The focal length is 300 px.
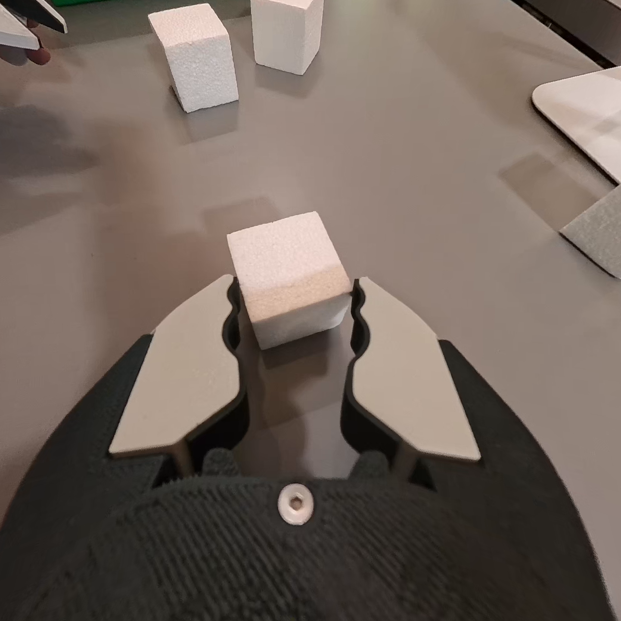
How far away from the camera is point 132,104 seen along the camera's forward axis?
0.24m

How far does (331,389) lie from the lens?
0.17 m

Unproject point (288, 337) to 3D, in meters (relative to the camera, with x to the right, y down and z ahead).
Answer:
(-0.012, 0.014, 0.160)

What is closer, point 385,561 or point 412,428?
point 385,561

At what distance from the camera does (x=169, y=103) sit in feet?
0.81

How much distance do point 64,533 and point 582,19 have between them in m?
0.58

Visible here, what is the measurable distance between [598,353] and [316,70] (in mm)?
316

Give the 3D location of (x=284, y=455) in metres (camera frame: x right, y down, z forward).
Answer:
(-0.013, 0.071, 0.152)

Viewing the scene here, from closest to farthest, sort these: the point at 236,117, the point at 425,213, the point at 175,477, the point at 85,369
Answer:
the point at 175,477 < the point at 85,369 < the point at 425,213 < the point at 236,117

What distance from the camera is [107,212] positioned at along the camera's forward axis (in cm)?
20.0

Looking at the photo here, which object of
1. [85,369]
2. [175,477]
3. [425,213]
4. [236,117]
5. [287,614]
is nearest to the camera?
[287,614]

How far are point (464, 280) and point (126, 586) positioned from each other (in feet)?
0.68

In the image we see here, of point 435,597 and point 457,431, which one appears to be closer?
point 435,597

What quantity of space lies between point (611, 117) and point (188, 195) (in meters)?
0.36

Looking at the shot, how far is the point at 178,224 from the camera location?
0.20 m

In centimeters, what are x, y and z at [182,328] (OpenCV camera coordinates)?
(-4.1, 0.6, 9.4)

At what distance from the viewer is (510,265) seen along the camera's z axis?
0.20 metres

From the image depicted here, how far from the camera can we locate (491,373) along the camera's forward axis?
0.577 ft

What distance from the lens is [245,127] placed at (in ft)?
0.79

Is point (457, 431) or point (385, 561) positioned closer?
point (385, 561)

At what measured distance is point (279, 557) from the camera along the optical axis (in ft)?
0.15

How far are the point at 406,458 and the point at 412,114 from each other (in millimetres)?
290

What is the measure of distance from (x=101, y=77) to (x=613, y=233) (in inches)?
16.43
